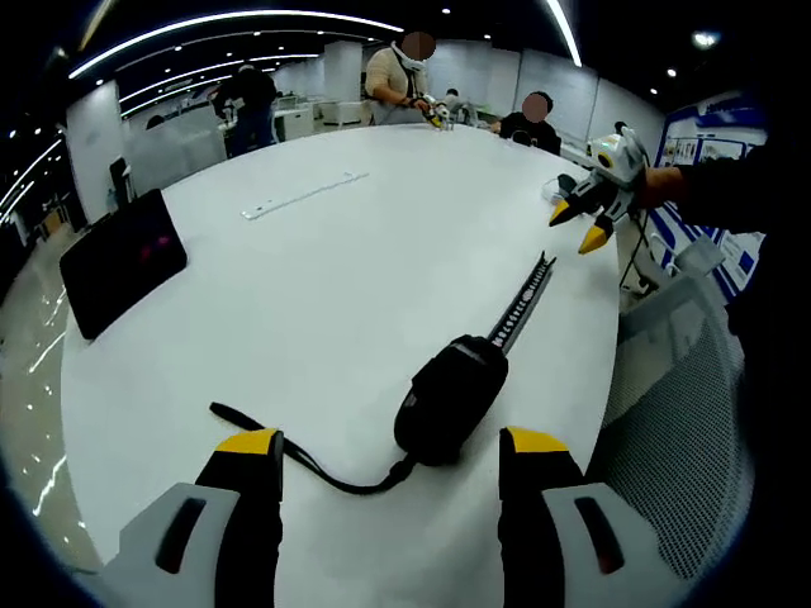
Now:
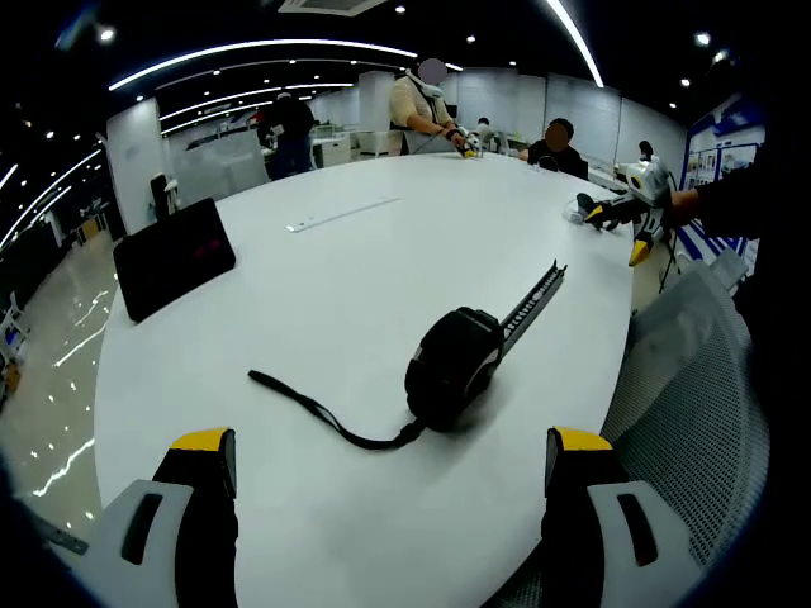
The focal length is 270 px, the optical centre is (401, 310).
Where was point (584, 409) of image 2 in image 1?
[579, 424]
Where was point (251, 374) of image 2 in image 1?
[213, 407]
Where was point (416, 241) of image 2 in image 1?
[388, 226]
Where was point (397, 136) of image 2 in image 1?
[364, 106]
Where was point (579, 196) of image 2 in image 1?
[561, 177]
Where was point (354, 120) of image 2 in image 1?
[318, 91]
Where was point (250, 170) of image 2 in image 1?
[208, 147]
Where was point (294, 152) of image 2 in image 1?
[255, 125]
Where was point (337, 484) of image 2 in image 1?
[329, 533]
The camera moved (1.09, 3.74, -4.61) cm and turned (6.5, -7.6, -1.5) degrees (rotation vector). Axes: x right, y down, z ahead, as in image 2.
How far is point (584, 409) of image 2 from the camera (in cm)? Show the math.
Same point in image 1: (579, 424)
Lens distortion: too large to triangulate
Depth by eye ≈ 21.2 cm
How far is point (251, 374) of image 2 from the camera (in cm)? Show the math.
Same point in image 1: (213, 407)
Lens distortion: too large to triangulate
Depth by eye ≈ 23.7 cm
